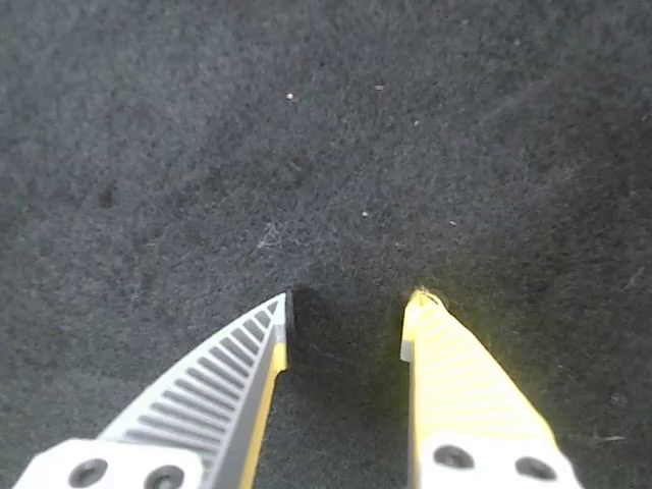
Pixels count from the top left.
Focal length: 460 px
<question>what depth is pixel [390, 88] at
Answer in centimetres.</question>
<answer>It's about 13.8cm away.</answer>
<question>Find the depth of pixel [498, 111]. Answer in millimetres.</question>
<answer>I'd estimate 137mm.</answer>
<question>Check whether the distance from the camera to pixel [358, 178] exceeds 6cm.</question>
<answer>Yep</answer>
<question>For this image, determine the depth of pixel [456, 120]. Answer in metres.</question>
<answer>0.139m, roughly.</answer>
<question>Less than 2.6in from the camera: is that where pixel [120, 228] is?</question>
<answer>Nope</answer>
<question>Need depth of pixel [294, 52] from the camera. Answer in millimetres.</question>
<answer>138mm.</answer>
